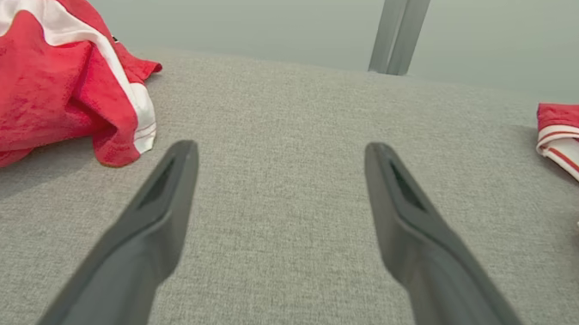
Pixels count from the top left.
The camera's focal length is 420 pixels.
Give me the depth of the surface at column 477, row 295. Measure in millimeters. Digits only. 68
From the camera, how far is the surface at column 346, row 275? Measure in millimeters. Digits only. 233
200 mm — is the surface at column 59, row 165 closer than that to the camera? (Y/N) N.
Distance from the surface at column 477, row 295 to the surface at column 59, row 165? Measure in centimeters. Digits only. 27.5
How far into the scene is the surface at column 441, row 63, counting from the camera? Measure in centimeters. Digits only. 78.2
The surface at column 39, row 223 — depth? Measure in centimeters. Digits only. 23.4
